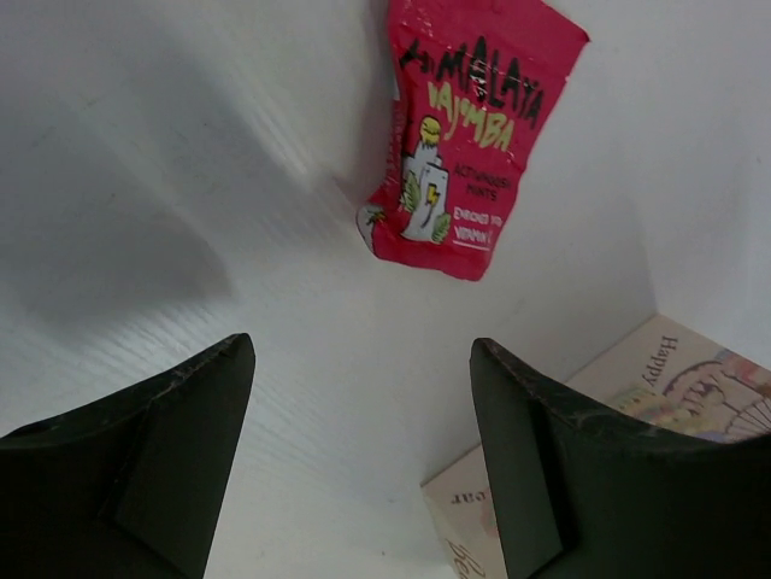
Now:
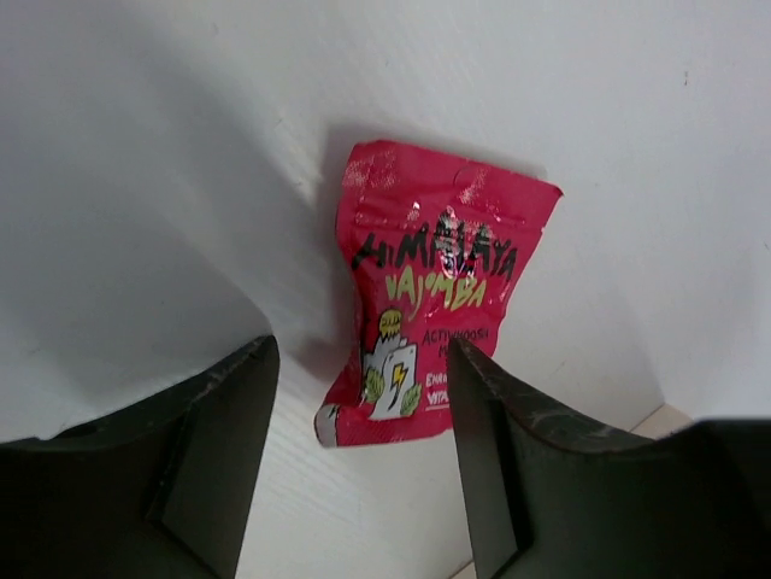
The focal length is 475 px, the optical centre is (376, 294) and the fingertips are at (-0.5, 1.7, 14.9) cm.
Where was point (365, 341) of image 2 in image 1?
[405, 144]
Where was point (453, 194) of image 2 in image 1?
[491, 18]
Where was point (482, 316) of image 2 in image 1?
[506, 163]
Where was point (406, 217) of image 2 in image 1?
[448, 32]
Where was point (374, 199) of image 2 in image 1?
[422, 3]
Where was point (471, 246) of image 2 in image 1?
[503, 80]
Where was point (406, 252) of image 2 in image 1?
[446, 68]
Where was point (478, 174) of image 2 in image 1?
[515, 1]
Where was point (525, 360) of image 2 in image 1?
[539, 229]
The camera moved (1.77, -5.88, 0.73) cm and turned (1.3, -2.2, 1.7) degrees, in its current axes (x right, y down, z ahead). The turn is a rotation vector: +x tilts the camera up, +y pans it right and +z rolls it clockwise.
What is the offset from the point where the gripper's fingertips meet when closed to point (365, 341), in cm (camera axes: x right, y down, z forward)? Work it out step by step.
Match in image 1: (405, 144)
Lens distortion: small
Without the rotation = (405, 144) rotated by (-1.3, 2.2, -1.7) degrees = (419, 154)
Shift in y = 154 - 341 = -187 px
Pixels from centre = 154 - 294 = -140 px
Depth = (focal length · move down - pixels from centre · move ahead) / shift = (475 · (-5.88) - (-140) · 0.73) / (-187) = (-2793 - (-102.2)) / (-187) = -2690.8 / (-187) = 14.4 cm
Right of the camera = (x - centre x) · depth / focal length = (365 - 376) · 14.4 / 475 = -0.3 cm
Down from the camera = (y - centre y) · depth / focal length = (341 - 294) · 14.4 / 475 = 1.4 cm
From the fingertips = (right, down, depth) - fingertips = (-0.3, 1.4, 14.4) - (-0.5, 1.7, 14.9) = (0.2, -0.3, -0.5) cm
Between the fingers? yes
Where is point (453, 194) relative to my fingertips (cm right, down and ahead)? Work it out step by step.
Match in image 1: (491, 18)
Lens distortion: small
Without the rotation = (491, 18) rotated by (-1.3, 2.2, -1.7) degrees = (501, 26)
Shift in y = 26 - 194 = -168 px
Pixels from centre = 26 - 294 = -268 px
Depth = (focal length · move down - pixels from centre · move ahead) / shift = (475 · (-5.88) - (-268) · 0.73) / (-168) = (-2793 - (-195.64)) / (-168) = -2597.36 / (-168) = 15.5 cm
Right of the camera = (x - centre x) · depth / focal length = (453 - 376) · 15.5 / 475 = 2.5 cm
Down from the camera = (y - centre y) · depth / focal length = (194 - 294) · 15.5 / 475 = -3.3 cm
From the fingertips = (right, down, depth) - fingertips = (2.5, -3.3, 15.5) - (-0.5, 1.7, 14.9) = (3.0, -5.0, 0.6) cm
Between the fingers? no
